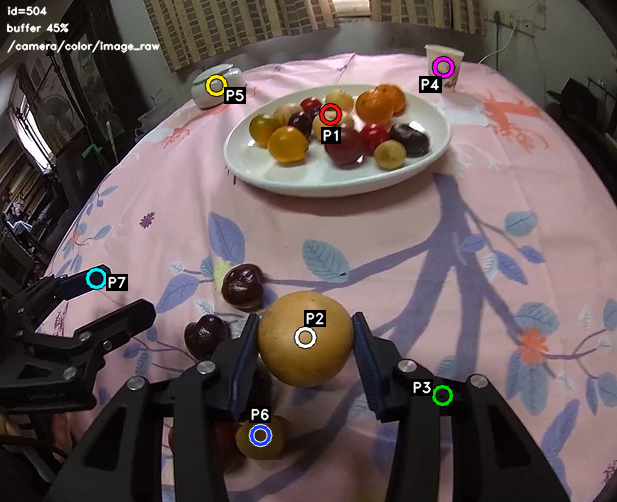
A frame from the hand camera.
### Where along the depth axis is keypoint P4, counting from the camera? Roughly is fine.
0.30 meters.

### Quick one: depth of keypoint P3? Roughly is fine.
0.06 meters.

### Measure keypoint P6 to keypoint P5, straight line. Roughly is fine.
0.63 meters.

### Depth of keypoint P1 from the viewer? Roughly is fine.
0.25 meters.

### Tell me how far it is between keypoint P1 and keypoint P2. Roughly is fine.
0.24 meters.

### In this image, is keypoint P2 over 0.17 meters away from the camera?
Nope.

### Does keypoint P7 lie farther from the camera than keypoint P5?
Nope.

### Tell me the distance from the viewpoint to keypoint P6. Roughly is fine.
0.10 meters.

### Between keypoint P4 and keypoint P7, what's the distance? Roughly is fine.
0.56 meters.

